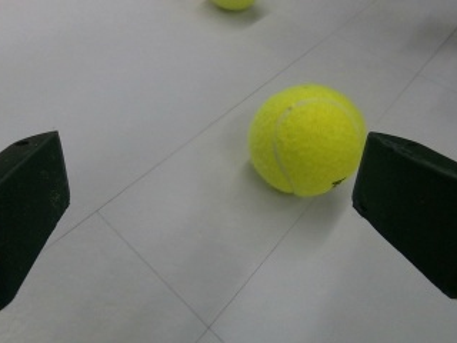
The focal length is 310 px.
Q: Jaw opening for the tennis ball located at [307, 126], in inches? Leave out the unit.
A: 2.5
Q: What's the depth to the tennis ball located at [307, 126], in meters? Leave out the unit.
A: 0.158
